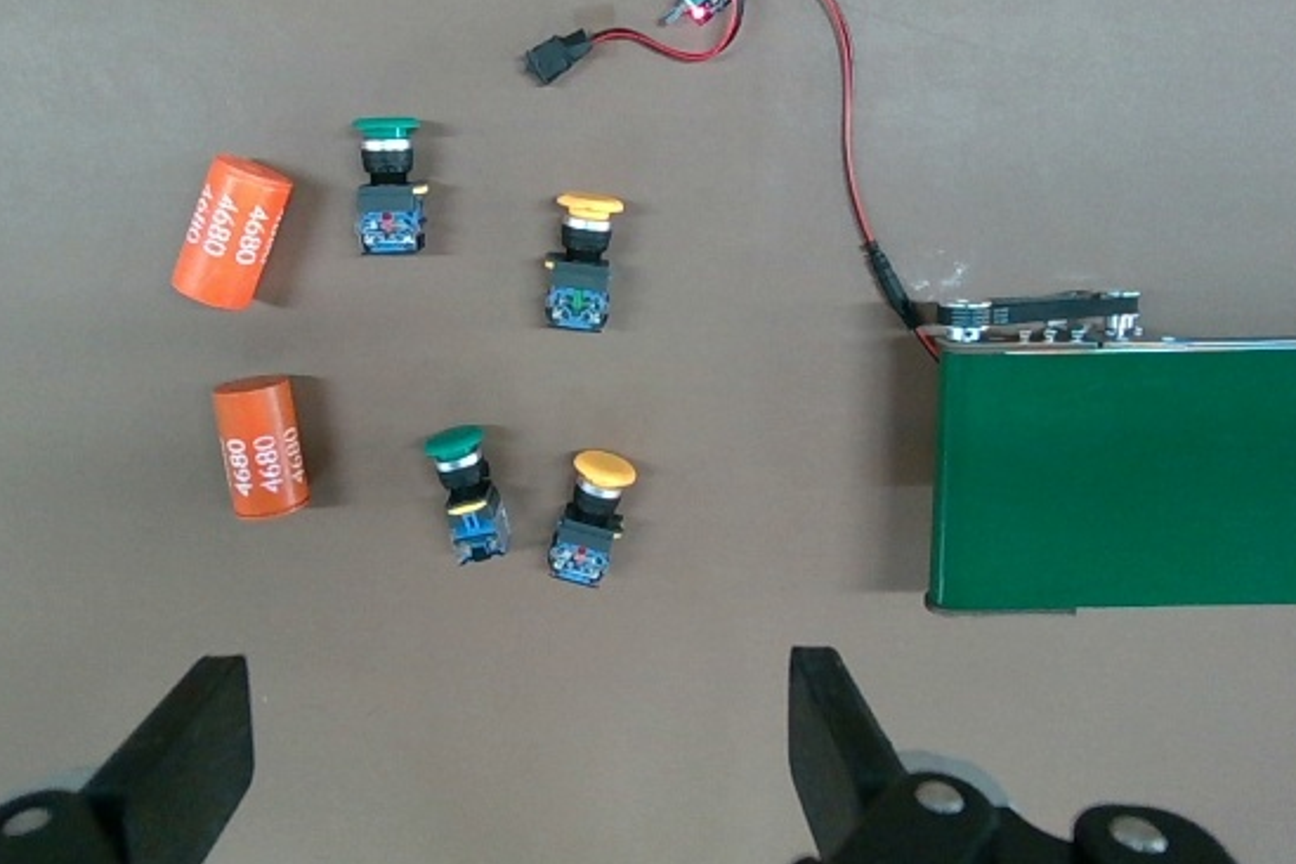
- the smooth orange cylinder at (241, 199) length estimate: 8.5cm
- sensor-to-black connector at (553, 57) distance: 52.6cm
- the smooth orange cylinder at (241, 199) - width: 4.4cm
